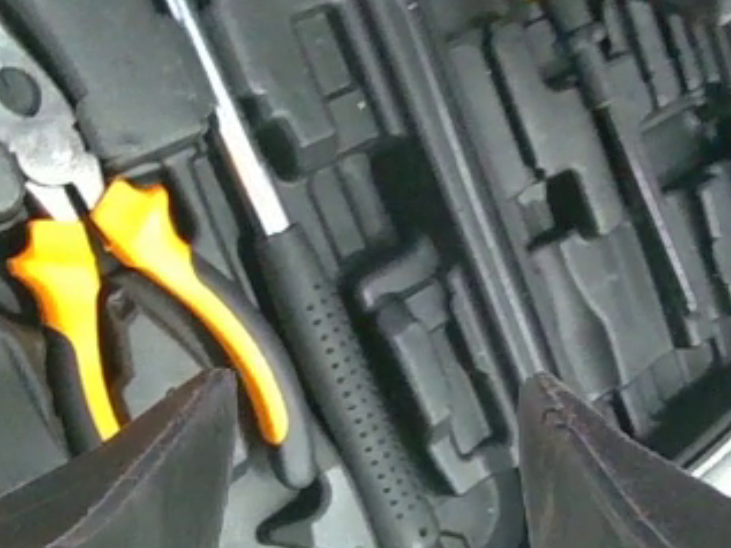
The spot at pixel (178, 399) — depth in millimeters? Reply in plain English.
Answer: The distance from the camera to the spot at pixel (178, 399) is 129 mm.
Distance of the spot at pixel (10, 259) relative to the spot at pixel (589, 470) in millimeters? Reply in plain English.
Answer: The spot at pixel (589, 470) and the spot at pixel (10, 259) sit about 153 mm from each other.
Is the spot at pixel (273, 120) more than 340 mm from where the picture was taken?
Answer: Nope
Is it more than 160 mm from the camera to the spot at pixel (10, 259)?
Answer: Yep
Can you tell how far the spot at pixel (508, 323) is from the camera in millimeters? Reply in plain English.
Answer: Relative to the camera, the spot at pixel (508, 323) sits at a depth of 265 mm.
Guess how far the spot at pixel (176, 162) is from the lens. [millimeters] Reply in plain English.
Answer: Looking through the camera, the spot at pixel (176, 162) is about 232 mm away.
